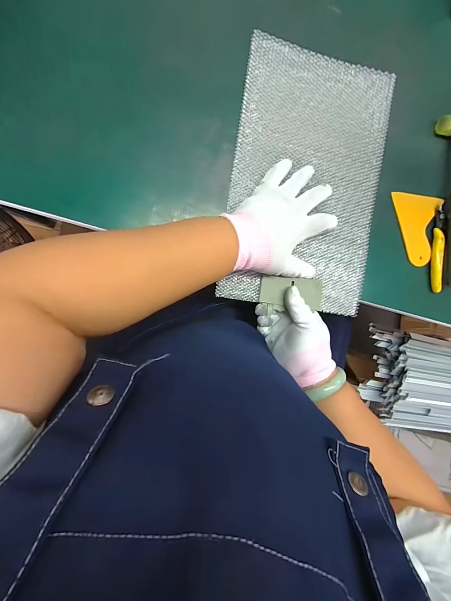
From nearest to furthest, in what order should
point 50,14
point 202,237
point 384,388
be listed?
point 202,237 → point 50,14 → point 384,388

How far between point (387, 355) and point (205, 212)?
50.5 centimetres

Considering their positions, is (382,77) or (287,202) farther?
(382,77)

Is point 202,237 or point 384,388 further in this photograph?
point 384,388

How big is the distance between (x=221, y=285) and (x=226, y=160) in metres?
0.160

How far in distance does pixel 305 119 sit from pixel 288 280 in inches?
8.41

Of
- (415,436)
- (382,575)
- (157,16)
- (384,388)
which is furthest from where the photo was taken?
(415,436)

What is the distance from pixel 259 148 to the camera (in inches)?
13.26

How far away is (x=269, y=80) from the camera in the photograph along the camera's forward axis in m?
0.332

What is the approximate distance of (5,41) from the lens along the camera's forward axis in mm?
293

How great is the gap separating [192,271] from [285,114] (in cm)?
25.4

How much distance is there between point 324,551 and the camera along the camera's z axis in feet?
0.437

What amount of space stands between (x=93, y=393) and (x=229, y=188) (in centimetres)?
28.1

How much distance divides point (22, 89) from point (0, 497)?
398mm

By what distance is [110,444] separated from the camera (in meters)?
0.141

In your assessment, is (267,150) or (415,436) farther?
(415,436)

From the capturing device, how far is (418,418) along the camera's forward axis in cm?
71.7

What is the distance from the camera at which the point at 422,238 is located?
37.9 cm

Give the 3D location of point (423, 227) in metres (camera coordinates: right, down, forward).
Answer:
(0.287, -0.106, 0.380)

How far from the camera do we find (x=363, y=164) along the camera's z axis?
1.178 feet

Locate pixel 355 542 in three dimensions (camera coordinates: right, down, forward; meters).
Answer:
(0.072, 0.134, 0.145)

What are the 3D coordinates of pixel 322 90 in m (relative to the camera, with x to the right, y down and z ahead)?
(0.129, -0.277, 0.347)

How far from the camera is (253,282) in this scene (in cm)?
34.2
